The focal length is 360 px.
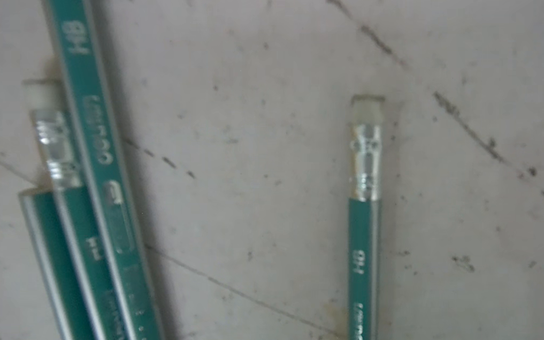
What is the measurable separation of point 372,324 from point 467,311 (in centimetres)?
2.5

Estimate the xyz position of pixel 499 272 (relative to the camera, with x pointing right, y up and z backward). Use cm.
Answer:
(5.4, -2.3, -7.5)

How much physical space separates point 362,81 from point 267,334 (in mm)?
61

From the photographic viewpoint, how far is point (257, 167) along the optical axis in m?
0.083

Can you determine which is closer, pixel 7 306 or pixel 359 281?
pixel 359 281

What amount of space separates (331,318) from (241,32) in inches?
2.49

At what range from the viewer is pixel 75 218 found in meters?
0.088

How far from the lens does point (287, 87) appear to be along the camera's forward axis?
0.078 metres

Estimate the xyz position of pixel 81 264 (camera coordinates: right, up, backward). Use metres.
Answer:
(-0.040, -0.020, -0.090)

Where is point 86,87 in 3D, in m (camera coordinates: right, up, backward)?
(-0.034, 0.014, -0.081)

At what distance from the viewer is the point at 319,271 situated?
8.4cm

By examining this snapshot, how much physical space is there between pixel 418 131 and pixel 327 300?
4.3 cm

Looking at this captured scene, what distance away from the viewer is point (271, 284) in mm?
87

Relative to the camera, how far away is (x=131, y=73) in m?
0.085

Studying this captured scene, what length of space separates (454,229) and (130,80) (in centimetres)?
7.6

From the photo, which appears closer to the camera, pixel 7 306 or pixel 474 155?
pixel 474 155

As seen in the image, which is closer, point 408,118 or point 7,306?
point 408,118

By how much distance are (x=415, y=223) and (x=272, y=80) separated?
4.3 cm

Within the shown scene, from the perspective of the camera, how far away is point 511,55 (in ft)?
0.220

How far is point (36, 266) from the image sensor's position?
0.099 metres

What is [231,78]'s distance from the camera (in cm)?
8.0
